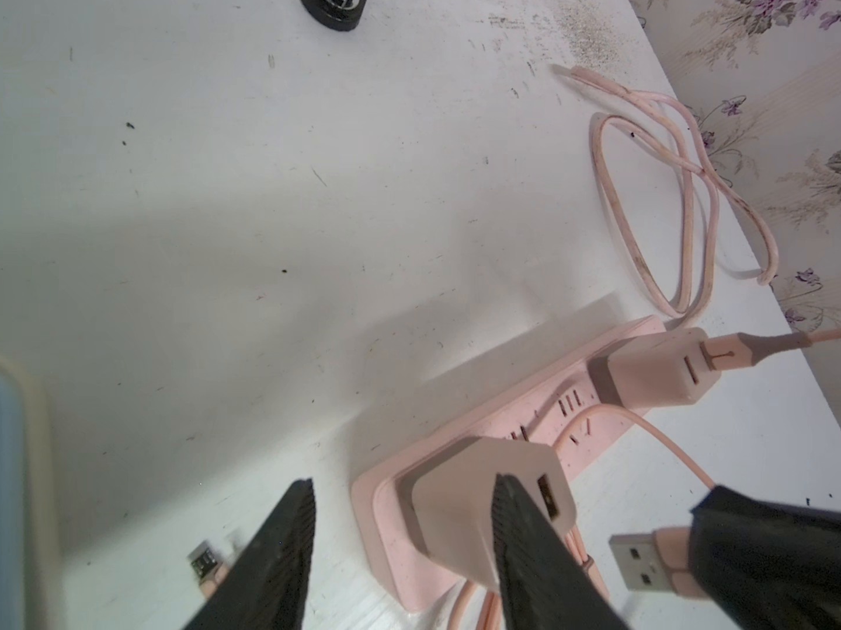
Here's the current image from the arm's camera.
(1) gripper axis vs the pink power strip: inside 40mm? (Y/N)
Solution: N
